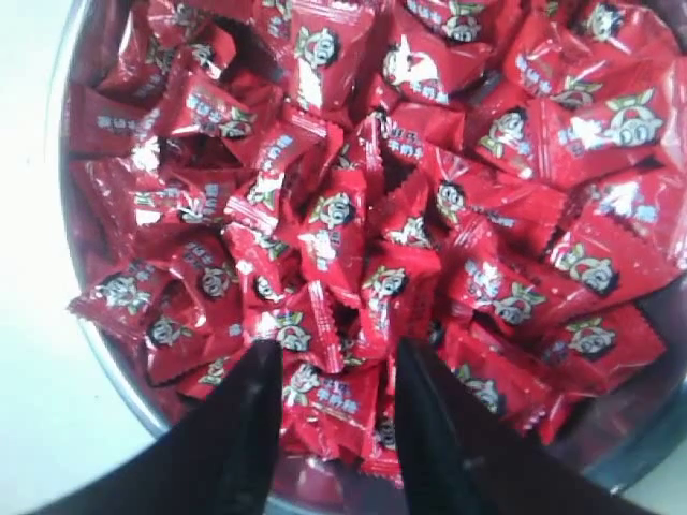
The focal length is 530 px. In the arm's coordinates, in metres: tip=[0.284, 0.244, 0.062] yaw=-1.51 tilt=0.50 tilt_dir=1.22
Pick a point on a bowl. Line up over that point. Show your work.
Bowl: at (620, 435)
Going straight down, the gripper lands at: (406, 318)
Offset right in the picture ≈ 0.060 m
Offset up in the picture ≈ -0.022 m
Picture right, in the arm's axes = (cos(yaw), sin(yaw)) = (cos(-1.51), sin(-1.51)) = (0.061, -0.998)
Picture up, in the arm's axes = (-sin(yaw), cos(yaw)) = (0.998, 0.061)
Move = offset right × picture right + offset up × picture up = 0.060 × (0.061, -0.998) + (-0.022) × (0.998, 0.061) = (-0.018, -0.061) m
Target = tip + move = (0.284, 0.244) + (-0.018, -0.061) = (0.266, 0.183) m
Length of the move = √((-0.018)² + (-0.061)²) = 0.064 m
Lined up already (within 0.02 m)? 0.064 ≥ 0.02, so no
